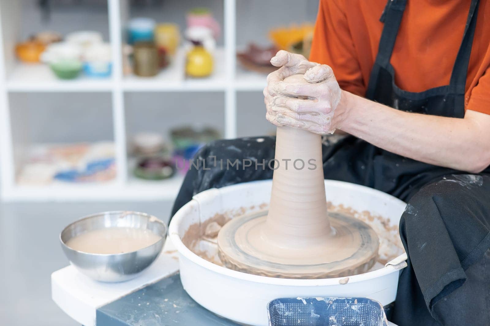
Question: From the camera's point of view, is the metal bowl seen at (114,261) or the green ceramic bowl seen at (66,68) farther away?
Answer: The farther one is the green ceramic bowl.

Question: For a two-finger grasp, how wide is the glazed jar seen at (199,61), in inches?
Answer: Roughly 3.5 inches.

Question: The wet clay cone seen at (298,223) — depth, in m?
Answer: About 1.632 meters.

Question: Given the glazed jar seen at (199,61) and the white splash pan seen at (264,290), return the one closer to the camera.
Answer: Pretty sure it's the white splash pan.

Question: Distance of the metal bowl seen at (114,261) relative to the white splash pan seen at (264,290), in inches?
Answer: About 11.8 inches apart.

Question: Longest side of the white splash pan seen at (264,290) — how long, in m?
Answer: Maybe 0.411 meters.

